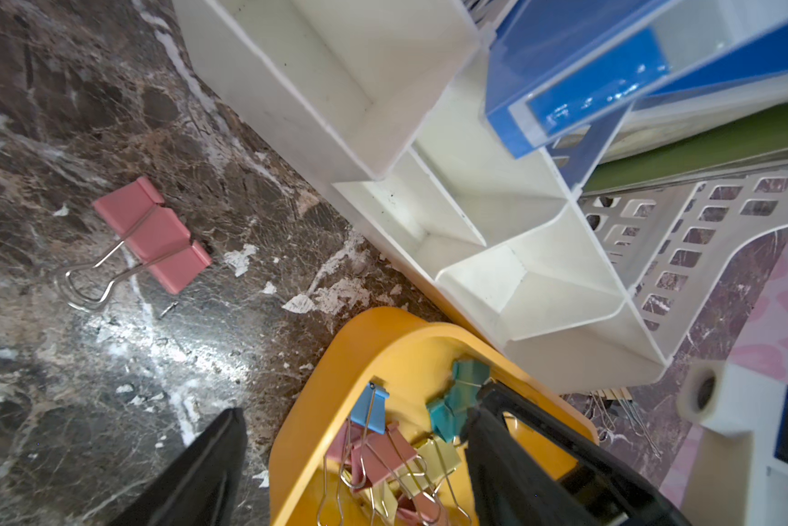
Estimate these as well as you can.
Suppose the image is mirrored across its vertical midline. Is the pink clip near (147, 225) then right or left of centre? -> right
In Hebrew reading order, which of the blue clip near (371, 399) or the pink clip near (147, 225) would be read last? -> the pink clip
